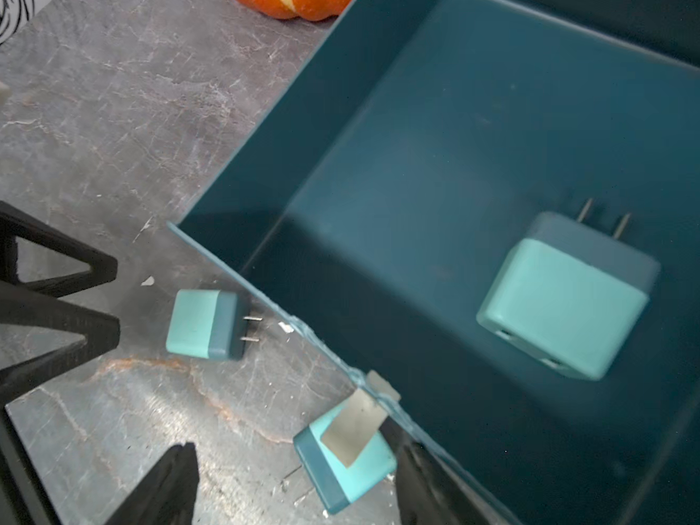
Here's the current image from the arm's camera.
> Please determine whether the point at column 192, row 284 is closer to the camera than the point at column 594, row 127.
no
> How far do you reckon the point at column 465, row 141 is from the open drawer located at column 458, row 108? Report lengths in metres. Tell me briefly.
It's about 0.018 meters.
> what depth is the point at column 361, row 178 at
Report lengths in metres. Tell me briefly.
Estimated at 0.186 meters.
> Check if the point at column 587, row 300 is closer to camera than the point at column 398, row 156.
yes
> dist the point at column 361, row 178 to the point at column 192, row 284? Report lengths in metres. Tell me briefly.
I get 0.153 meters.
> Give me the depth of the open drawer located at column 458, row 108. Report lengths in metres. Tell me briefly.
Approximately 0.188 meters.
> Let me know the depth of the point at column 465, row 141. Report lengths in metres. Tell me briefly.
Somewhere near 0.184 meters.
